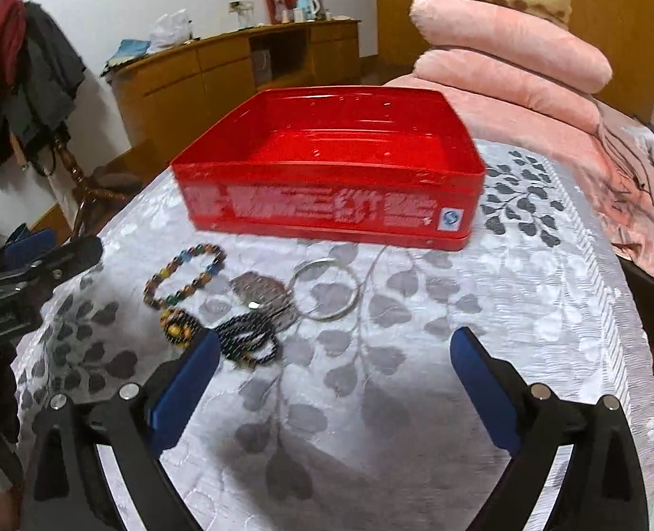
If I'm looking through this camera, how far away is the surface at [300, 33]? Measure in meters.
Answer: 1.659m
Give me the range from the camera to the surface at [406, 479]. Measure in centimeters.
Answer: 11.1cm
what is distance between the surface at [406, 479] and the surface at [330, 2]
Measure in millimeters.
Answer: 3436mm
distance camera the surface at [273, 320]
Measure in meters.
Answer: 0.173m
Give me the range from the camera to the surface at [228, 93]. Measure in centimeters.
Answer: 144.3cm
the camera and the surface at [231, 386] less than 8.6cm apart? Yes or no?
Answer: no
